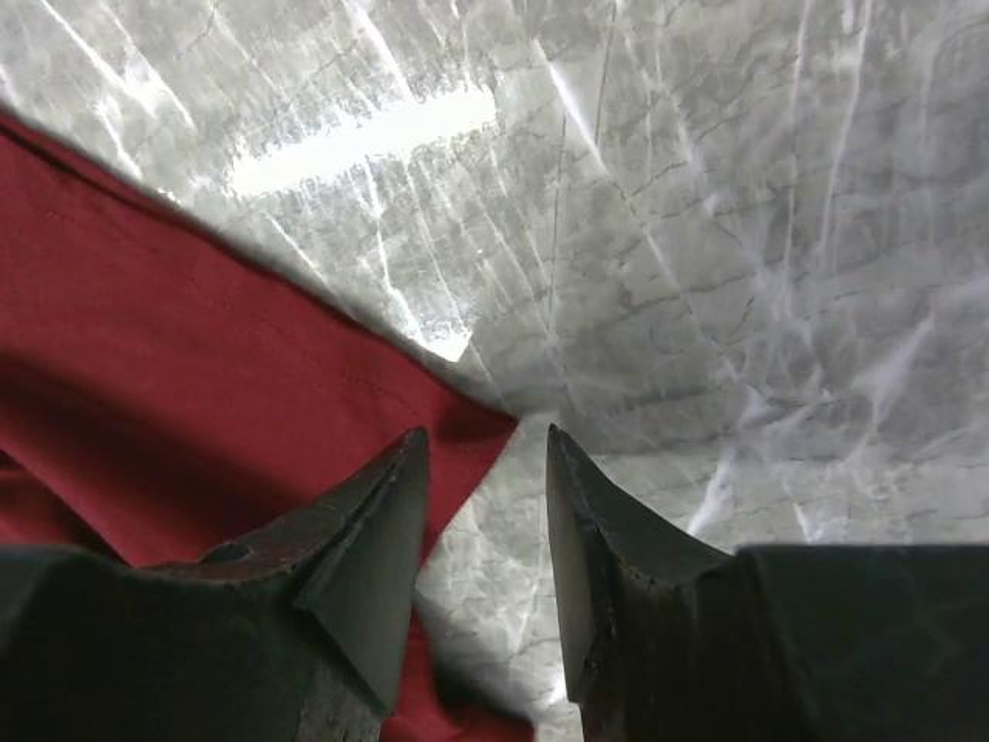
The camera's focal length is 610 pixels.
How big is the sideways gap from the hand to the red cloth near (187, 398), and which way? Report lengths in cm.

left by 9 centimetres

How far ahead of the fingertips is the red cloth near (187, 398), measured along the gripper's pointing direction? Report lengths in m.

0.03 metres

